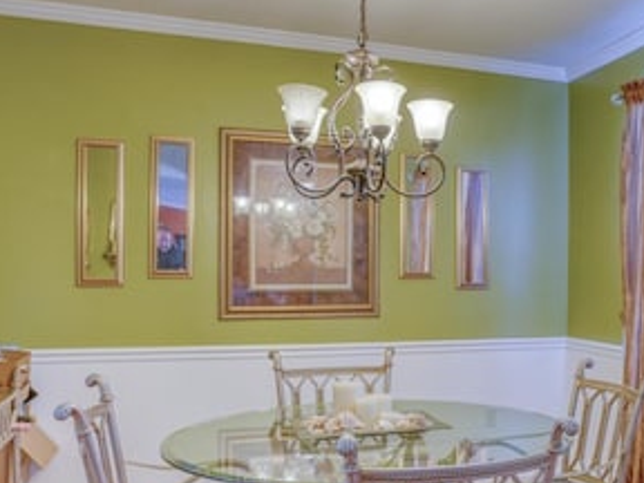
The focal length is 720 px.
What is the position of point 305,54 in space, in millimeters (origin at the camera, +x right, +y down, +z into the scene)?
(-68, -1038, 4156)

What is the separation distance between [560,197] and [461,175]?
685mm

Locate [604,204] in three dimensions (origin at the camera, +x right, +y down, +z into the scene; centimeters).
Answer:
(165, -22, 397)

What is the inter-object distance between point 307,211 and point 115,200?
0.97 metres

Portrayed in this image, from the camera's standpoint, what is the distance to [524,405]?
4.31m

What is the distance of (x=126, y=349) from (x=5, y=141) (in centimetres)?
117

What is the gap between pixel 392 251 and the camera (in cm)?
420

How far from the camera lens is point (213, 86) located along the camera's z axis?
4072 mm

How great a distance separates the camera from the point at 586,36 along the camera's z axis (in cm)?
383

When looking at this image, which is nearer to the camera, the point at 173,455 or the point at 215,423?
the point at 173,455

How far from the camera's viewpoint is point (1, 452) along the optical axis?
3405 mm

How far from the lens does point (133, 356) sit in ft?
12.9

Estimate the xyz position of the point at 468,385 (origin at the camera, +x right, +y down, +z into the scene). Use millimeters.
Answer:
(892, 879, 4235)

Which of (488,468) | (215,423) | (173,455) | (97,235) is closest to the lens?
(488,468)

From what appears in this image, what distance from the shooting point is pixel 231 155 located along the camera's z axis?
13.2 feet

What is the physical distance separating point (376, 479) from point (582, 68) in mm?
3453

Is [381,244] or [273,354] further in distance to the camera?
[381,244]

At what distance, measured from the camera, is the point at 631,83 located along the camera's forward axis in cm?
352

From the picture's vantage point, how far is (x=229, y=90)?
4081 mm

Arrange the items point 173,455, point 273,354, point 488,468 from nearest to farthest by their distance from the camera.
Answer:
1. point 488,468
2. point 173,455
3. point 273,354

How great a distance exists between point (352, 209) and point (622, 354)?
172 cm

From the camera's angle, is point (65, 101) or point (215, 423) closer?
point (215, 423)

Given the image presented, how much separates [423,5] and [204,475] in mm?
2452
